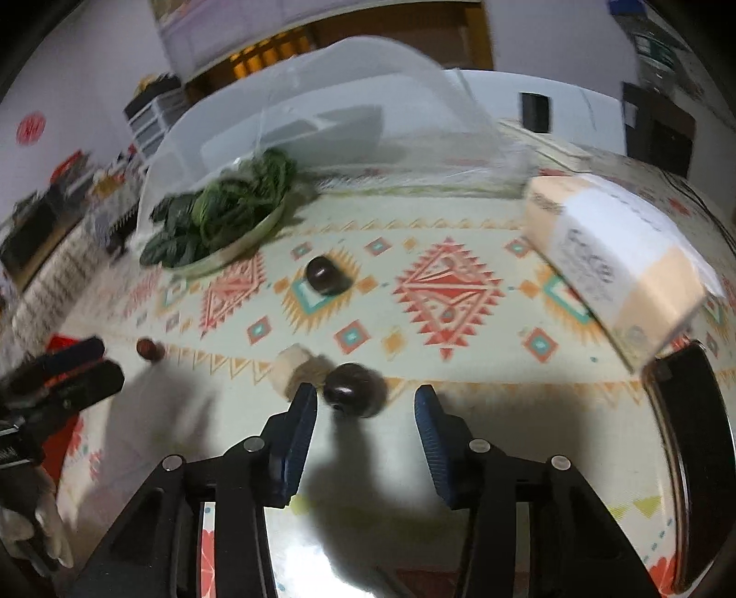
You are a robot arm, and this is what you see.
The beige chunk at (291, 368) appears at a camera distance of 5.3 in.
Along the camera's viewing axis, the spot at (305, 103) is 11.2 in out.
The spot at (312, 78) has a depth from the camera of 10.9 in.
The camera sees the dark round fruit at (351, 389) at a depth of 5.0 in.
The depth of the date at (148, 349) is 7.5 in.
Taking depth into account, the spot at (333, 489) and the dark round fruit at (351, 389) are 2.0 in apart.
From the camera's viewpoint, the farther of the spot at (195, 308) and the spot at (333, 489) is the spot at (195, 308).
